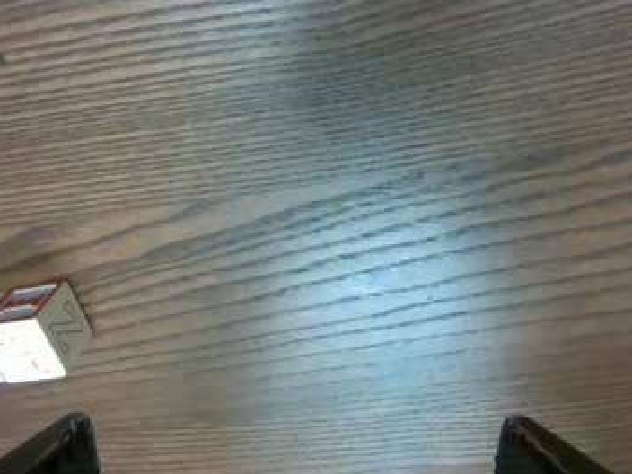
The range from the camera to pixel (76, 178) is 22.7 cm.
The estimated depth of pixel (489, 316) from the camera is 24.1 cm.
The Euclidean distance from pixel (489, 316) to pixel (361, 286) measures 5.4 cm.
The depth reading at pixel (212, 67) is 20.1 cm.
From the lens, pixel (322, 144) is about 21.1 cm away.
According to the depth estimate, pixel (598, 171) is 20.7 cm from the camera.
